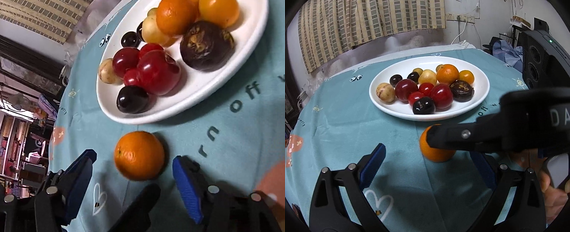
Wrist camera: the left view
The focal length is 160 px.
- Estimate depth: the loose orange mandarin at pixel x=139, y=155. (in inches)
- 4.6 inches
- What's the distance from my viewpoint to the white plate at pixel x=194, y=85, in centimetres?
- 12.6 centimetres
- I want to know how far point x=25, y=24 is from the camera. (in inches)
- 34.1 inches
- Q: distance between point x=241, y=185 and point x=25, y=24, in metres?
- 1.545 metres
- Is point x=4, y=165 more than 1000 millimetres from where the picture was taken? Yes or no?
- yes
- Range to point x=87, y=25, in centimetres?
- 104.2 centimetres
